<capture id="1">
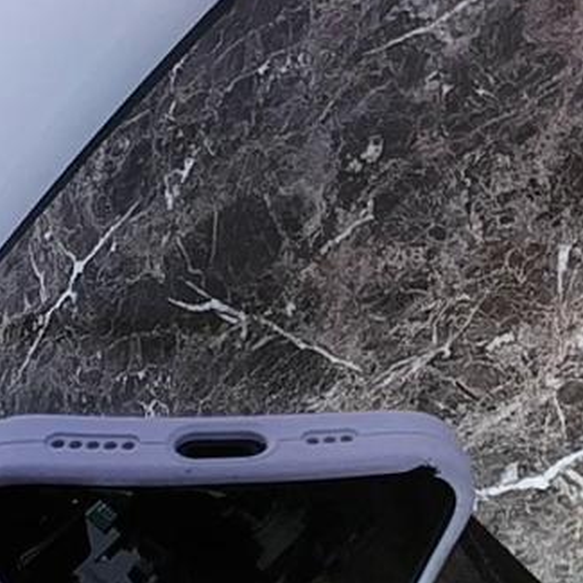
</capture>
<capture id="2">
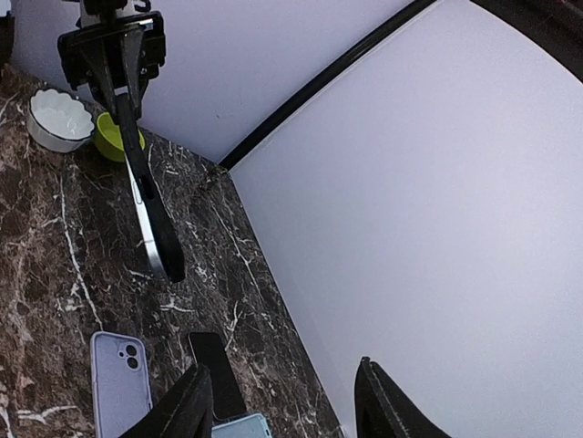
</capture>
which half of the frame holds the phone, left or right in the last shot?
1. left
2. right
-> 1
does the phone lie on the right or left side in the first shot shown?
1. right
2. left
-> 2
